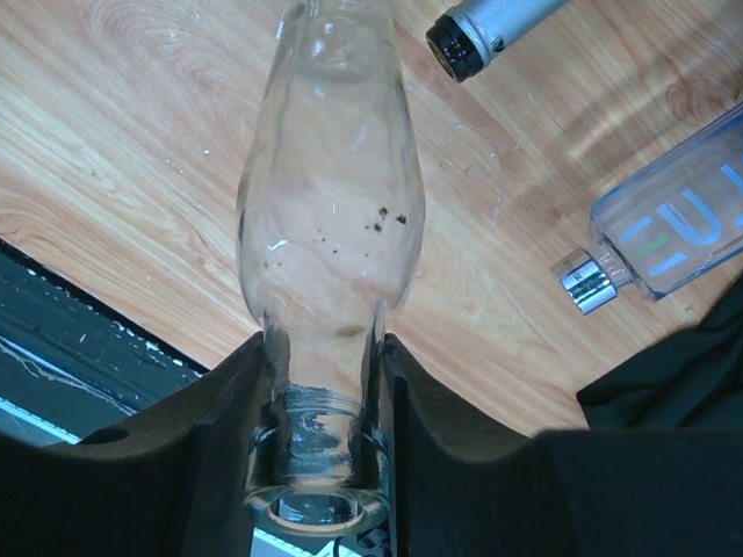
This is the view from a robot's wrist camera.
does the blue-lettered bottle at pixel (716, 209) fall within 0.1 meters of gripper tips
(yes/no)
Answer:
No.
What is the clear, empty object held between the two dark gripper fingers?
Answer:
A glass bottle
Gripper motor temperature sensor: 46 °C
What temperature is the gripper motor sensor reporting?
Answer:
The gripper motor sensor is reporting 46 °C.
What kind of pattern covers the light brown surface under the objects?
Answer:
Wood grain
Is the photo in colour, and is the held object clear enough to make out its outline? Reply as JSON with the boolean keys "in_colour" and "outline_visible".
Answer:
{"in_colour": true, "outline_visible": true}
